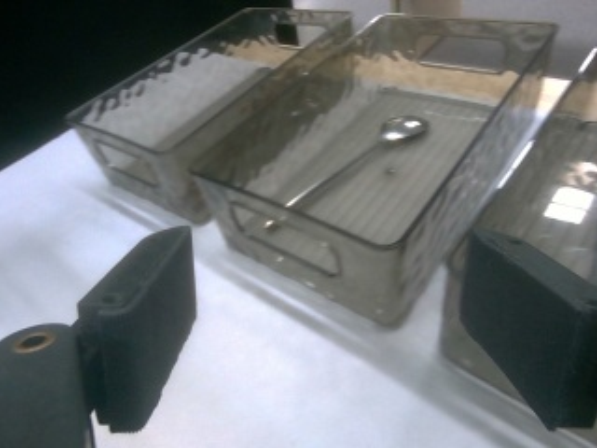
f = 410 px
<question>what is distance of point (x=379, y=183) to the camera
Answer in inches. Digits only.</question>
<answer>13.1</answer>
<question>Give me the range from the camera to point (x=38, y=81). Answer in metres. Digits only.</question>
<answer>0.611</answer>
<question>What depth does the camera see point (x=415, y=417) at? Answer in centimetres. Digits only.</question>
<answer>20.7</answer>
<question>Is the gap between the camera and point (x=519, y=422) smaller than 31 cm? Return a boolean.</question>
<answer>true</answer>
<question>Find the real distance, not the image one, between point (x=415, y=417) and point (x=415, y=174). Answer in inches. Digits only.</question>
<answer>7.5</answer>
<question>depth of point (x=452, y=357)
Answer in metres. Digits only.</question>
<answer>0.219</answer>
